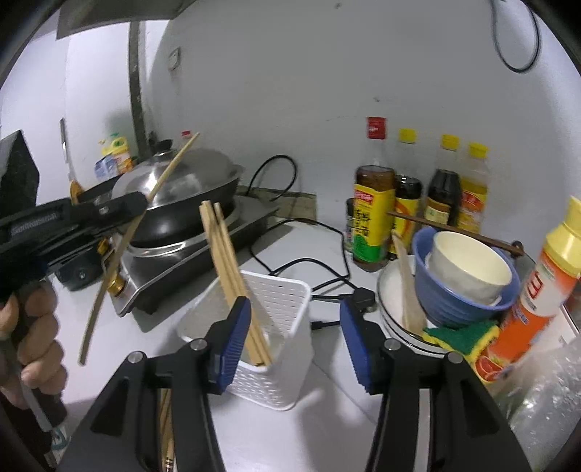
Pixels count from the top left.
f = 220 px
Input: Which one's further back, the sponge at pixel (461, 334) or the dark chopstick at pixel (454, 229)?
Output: the dark chopstick
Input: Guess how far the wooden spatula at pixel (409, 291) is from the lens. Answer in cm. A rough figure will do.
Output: 26 centimeters
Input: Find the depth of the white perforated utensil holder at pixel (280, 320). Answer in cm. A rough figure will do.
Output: 25 centimeters
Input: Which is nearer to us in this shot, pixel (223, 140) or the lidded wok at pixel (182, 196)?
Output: the lidded wok at pixel (182, 196)
